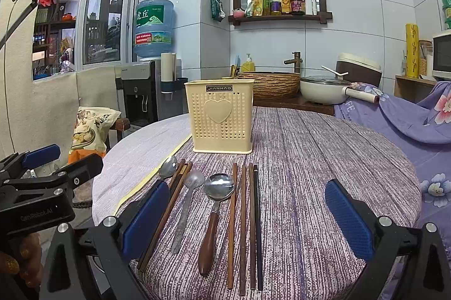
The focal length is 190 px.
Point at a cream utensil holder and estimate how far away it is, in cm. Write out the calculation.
Position in the image: (219, 105)
Opposite edges: (189, 115), (251, 116)
Size in pixels = √((251 - 189)² + (116 - 115)²) = 62 px
Physical size ≈ 13.1 cm
Distance from the camera = focal length · physical size / size in pixels = 190 · 13.1 / 62 = 40.1 cm
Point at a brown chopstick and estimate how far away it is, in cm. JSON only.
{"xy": [142, 263], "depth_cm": 14.2}
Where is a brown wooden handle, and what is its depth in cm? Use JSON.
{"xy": [207, 251], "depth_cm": 16.6}
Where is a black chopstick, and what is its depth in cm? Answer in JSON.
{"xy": [255, 167], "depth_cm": 35.0}
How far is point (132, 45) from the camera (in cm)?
114.0
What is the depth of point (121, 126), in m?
0.617
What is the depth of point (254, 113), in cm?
75.2
